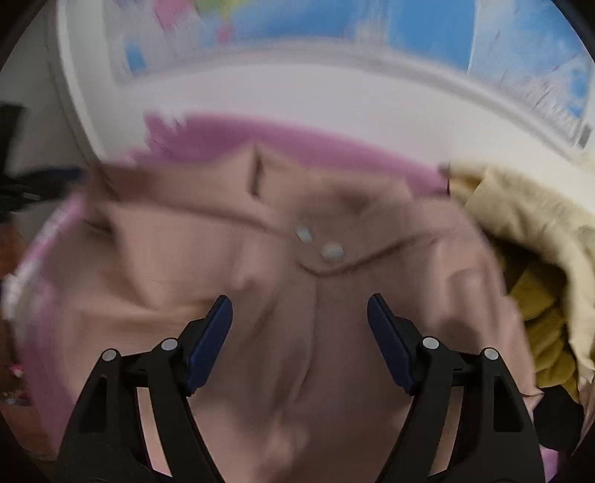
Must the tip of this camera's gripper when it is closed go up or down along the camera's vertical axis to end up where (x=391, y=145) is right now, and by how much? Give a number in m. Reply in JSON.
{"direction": "up", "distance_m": 0.148}

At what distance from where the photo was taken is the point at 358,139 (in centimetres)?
23.4

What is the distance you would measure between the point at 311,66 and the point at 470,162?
197mm

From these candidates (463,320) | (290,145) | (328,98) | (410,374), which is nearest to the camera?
(410,374)

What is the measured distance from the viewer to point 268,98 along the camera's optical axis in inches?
9.88

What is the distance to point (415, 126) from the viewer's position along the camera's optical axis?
0.606ft

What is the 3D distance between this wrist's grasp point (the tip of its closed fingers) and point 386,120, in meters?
0.204

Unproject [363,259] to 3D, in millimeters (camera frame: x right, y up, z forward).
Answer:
(52, -9, 177)

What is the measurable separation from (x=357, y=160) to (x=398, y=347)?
225 mm

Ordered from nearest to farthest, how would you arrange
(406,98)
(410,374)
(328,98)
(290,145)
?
1. (410,374)
2. (406,98)
3. (328,98)
4. (290,145)

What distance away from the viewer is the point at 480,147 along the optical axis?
15.4 cm

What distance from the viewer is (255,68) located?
0.223 meters

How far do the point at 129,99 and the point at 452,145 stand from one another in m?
0.739

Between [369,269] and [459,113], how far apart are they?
175 mm

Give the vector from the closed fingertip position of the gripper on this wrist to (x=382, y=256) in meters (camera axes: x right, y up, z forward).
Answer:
(0.066, 0.030, 0.044)

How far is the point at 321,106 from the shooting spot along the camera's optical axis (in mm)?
226

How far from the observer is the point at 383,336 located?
0.283 ft

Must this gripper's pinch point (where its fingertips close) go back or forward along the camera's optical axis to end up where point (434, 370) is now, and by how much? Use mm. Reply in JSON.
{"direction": "back", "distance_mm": 73}

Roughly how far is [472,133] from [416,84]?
71 mm

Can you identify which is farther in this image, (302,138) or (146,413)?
(302,138)

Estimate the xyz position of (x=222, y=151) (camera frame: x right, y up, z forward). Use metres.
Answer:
(-0.127, 0.162, 0.344)

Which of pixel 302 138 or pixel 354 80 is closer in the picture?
pixel 354 80

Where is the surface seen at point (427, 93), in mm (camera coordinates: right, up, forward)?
(122, 146, 153)

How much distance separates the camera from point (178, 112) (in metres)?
0.356

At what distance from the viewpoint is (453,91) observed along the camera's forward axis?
0.135 meters

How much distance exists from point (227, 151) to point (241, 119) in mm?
60
